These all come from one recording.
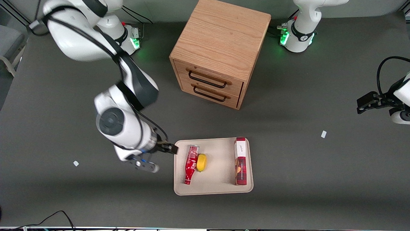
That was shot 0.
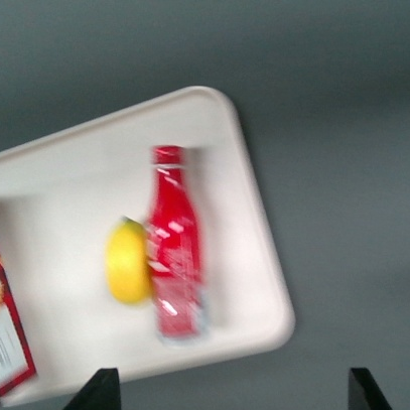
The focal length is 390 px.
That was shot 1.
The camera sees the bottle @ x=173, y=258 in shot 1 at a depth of 0.359 metres.
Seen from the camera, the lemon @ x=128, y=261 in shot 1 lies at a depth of 0.362 metres.
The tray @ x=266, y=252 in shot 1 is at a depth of 0.395 metres.
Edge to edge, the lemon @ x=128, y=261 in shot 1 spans 0.039 metres.
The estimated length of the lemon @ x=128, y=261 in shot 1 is 0.081 metres.
